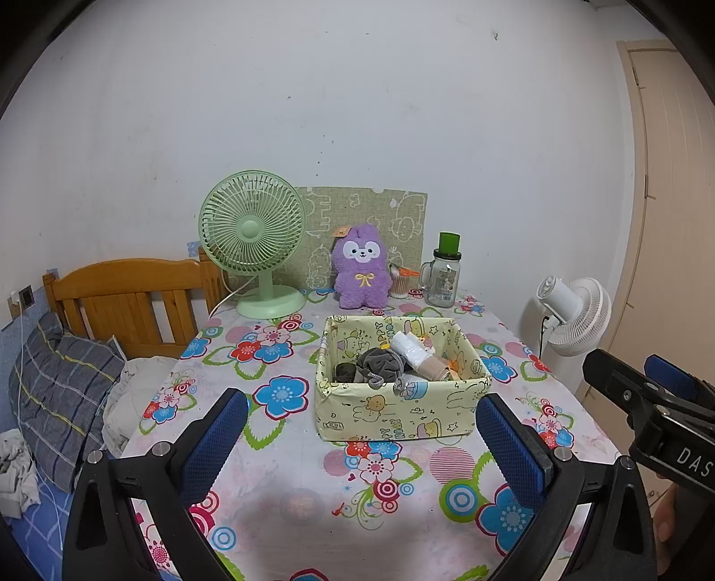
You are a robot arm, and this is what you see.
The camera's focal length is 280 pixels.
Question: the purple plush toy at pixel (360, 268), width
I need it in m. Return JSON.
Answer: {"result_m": 0.133}

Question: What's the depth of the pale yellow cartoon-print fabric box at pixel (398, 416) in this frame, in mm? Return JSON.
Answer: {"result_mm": 282}

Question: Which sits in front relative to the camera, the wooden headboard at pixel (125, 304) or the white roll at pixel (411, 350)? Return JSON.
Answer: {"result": "white roll"}

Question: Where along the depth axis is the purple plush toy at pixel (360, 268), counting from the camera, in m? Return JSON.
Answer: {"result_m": 0.641}

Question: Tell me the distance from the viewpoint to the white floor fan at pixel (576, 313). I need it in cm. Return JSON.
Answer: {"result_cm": 68.3}

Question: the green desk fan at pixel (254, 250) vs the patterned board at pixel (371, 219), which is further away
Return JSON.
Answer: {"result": "patterned board"}

